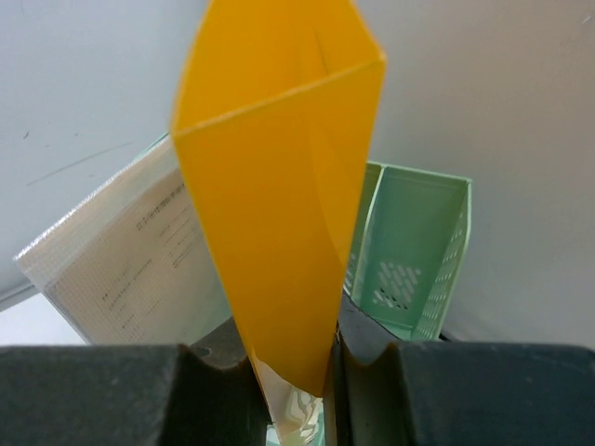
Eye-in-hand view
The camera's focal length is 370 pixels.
Where in the image do you see the orange folder, and how far from the camera (in centimetres)?
Answer: <279, 186>, 5.4 centimeters
